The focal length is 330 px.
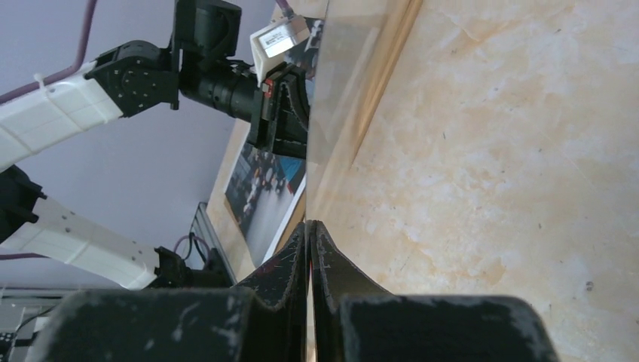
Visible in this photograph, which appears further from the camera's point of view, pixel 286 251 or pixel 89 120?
pixel 89 120

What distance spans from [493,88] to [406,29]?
0.14 m

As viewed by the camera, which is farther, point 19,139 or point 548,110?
point 19,139

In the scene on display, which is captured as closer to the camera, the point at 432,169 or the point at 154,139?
the point at 432,169

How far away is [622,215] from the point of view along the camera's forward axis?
18.9 cm

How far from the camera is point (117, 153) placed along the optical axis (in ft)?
2.46

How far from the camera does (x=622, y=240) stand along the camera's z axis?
0.19 meters

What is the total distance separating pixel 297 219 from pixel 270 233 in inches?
2.98

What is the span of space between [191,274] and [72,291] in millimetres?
429

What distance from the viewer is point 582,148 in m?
0.21

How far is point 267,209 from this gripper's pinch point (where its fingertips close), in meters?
0.41

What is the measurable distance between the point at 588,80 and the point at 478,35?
10.7cm

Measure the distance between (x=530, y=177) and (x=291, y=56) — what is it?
18.62 inches

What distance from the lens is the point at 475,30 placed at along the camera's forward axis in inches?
11.72

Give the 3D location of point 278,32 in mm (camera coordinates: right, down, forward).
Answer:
(-41, -152, 326)

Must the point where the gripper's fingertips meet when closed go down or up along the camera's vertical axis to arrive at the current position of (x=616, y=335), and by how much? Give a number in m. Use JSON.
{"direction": "down", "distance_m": 0.065}

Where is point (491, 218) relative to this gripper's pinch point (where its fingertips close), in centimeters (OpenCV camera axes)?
(13.7, 0.7, 10.2)

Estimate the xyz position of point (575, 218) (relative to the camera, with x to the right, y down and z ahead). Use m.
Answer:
(0.165, 0.023, 0.207)

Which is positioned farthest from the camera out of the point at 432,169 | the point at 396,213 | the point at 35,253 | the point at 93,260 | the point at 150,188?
the point at 150,188

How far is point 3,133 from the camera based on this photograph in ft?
1.10

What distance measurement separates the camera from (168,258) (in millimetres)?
565

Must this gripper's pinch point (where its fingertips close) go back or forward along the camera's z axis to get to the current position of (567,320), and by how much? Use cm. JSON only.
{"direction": "forward", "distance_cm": 5.1}

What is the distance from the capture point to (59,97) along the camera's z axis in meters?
0.34

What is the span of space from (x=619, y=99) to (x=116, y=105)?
1.440 ft

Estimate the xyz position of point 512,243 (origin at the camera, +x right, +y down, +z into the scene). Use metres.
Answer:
(0.140, 0.044, 0.234)

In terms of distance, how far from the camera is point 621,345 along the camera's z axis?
179 mm

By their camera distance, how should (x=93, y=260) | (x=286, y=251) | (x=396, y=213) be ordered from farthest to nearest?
(x=93, y=260) → (x=396, y=213) → (x=286, y=251)
